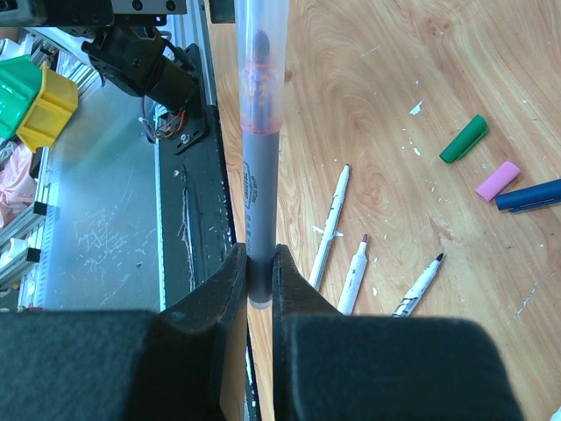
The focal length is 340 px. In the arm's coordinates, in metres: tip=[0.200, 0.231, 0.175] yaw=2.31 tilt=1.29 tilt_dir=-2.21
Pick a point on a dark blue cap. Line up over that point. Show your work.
Dark blue cap: pixel (542, 195)
Going straight down, the gripper lands at: (382, 293)
Offset right in the picture ≈ 0.119 m
Offset up in the picture ≈ 0.054 m
Picture right, in the arm's axes = (cos(yaw), sin(yaw)) = (cos(2.31), sin(2.31)) = (-0.674, 0.739)
Picture up, in the arm's axes = (-sin(yaw), cos(yaw)) = (-0.739, -0.674)
Move = offset right * picture right + offset up * picture up = 0.119 * (-0.674, 0.739) + 0.054 * (-0.739, -0.674) = (-0.120, 0.052) m
New position = tip + move = (0.200, 0.231) + (-0.120, 0.052) = (0.080, 0.283) m
Length of the move = sqrt((-0.120)^2 + 0.052^2) = 0.131 m
Lined up already (within 0.02 m)? 0.131 >= 0.02, so no
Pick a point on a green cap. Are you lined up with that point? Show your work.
Green cap: pixel (476, 131)
Going straight down, the gripper lands at: (382, 293)
Offset right in the picture ≈ 0.091 m
Offset up in the picture ≈ 0.115 m
Picture right, in the arm's axes = (cos(yaw), sin(yaw)) = (cos(2.31), sin(2.31)) = (-0.674, 0.739)
Picture up, in the arm's axes = (-sin(yaw), cos(yaw)) = (-0.739, -0.674)
Move = offset right * picture right + offset up * picture up = 0.091 * (-0.674, 0.739) + 0.115 * (-0.739, -0.674) = (-0.146, -0.010) m
New position = tip + move = (0.200, 0.231) + (-0.146, -0.010) = (0.054, 0.221) m
Length of the move = sqrt((-0.146)^2 + (-0.010)^2) = 0.146 m
Lined up (within 0.02 m)? 0.146 >= 0.02, so no
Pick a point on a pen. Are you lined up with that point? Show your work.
Pen: pixel (414, 296)
Going straight down, the gripper lands at: (382, 293)
Offset right in the picture ≈ 0.027 m
Offset up in the picture ≈ -0.006 m
Picture right, in the arm's axes = (cos(yaw), sin(yaw)) = (cos(2.31), sin(2.31)) = (-0.674, 0.739)
Picture up, in the arm's axes = (-sin(yaw), cos(yaw)) = (-0.739, -0.674)
Move = offset right * picture right + offset up * picture up = 0.027 * (-0.674, 0.739) + (-0.006) * (-0.739, -0.674) = (-0.014, 0.024) m
New position = tip + move = (0.200, 0.231) + (-0.014, 0.024) = (0.186, 0.255) m
Length of the move = sqrt((-0.014)^2 + 0.024^2) = 0.028 m
Lined up (within 0.02 m)? 0.028 >= 0.02, so no
